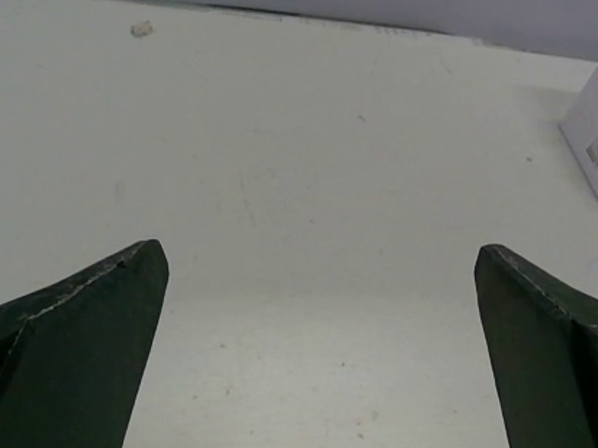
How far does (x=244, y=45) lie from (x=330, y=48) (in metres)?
0.108

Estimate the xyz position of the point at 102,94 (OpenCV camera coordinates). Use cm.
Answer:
(-19.5, -12.9, 57.3)

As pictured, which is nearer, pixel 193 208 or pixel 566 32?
pixel 193 208

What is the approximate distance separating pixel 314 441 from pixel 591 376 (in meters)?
0.363

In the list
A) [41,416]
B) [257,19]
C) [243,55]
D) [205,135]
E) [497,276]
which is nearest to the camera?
[41,416]

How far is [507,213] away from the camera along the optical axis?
0.591m

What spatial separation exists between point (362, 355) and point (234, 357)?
0.333ft

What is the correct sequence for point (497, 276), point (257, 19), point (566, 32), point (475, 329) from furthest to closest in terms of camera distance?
point (566, 32) → point (257, 19) → point (475, 329) → point (497, 276)

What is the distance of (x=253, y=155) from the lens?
566mm

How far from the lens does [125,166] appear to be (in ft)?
1.728

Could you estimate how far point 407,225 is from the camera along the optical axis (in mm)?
552

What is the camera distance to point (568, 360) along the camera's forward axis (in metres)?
0.087

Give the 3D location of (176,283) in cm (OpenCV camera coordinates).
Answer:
(-9.8, 4.7, 46.8)

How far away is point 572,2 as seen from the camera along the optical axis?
2.577 feet

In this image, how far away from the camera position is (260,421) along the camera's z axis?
41.7 cm

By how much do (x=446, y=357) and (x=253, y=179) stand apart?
0.238m

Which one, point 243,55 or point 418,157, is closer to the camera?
point 418,157

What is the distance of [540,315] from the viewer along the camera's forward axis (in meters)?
0.098

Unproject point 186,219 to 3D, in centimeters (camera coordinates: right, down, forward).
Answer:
(-9.7, -0.4, 50.6)

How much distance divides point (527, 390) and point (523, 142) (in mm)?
619

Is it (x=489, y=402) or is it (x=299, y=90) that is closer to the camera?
(x=489, y=402)

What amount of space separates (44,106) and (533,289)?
0.542 metres

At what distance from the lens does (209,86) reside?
613 millimetres
